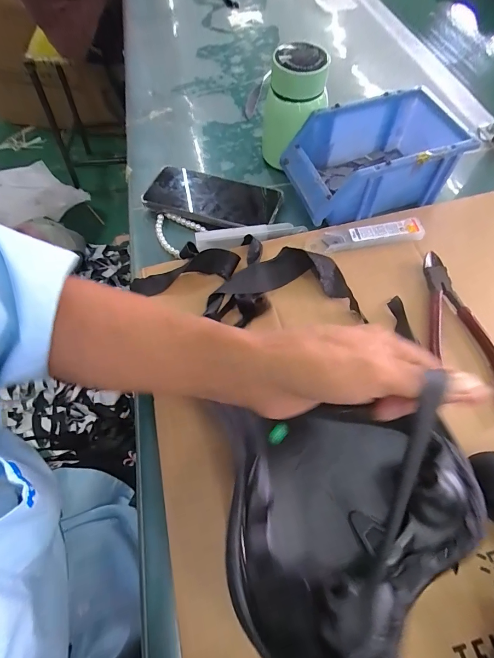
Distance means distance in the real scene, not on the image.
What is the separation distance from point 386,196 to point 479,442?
26.5cm

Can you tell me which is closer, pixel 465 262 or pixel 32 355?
pixel 32 355

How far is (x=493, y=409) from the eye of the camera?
276 mm

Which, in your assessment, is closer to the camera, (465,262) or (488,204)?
(465,262)

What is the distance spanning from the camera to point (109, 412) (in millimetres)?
1026

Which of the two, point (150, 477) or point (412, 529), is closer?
point (412, 529)

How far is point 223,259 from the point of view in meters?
0.342

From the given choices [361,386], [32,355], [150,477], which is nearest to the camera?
[361,386]

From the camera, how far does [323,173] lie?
1.434 feet

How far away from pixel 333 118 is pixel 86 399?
3.297 feet

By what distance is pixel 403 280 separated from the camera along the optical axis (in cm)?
33.7

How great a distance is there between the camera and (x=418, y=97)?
40.5cm

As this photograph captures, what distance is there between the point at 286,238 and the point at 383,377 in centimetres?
24.7

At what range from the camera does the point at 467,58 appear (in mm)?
608

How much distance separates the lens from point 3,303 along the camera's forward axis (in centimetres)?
19.6

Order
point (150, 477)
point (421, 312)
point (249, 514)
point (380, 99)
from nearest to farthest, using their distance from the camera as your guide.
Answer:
point (249, 514) < point (150, 477) < point (421, 312) < point (380, 99)

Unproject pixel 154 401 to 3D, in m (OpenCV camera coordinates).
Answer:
(-0.077, 0.060, 0.272)

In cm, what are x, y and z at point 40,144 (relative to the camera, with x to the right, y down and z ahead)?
(-116.1, -103.7, 185.2)

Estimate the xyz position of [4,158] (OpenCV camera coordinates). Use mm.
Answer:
(-1513, -1063, 2049)

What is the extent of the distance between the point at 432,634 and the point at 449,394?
0.173 m

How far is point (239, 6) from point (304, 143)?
2.257 ft

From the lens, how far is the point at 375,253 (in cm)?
35.6

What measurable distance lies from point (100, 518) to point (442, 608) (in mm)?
319
